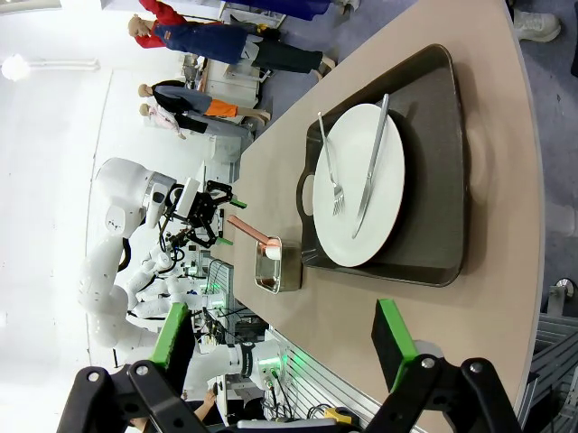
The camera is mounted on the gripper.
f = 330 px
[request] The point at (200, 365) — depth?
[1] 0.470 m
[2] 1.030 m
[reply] [2] 1.030 m
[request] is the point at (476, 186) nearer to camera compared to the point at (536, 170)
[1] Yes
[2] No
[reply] [2] No
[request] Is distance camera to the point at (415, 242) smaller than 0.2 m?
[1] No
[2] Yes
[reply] [1] No
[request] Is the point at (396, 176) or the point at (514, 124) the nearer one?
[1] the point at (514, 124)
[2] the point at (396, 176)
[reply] [1] the point at (514, 124)
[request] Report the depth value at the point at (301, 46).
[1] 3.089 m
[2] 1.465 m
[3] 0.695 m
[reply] [1] 3.089 m
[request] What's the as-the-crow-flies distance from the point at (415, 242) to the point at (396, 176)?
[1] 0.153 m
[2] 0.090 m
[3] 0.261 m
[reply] [2] 0.090 m
